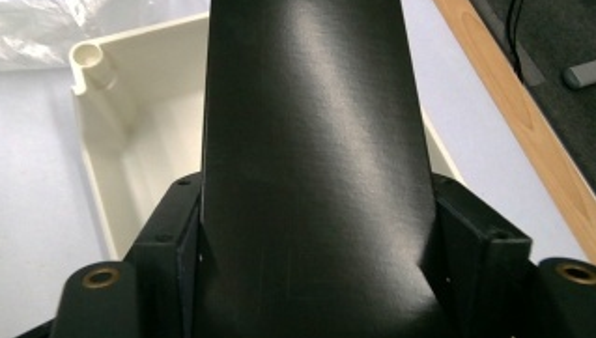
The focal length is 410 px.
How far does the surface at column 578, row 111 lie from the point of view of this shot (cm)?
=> 129.6 centimetres
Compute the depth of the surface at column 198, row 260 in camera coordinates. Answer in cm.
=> 8.0 centimetres
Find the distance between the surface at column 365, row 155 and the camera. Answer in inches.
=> 3.5 inches
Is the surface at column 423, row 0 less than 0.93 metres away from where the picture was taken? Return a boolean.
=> true
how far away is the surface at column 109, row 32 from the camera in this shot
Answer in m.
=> 0.252 metres
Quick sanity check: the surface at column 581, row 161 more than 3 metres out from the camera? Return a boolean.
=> false
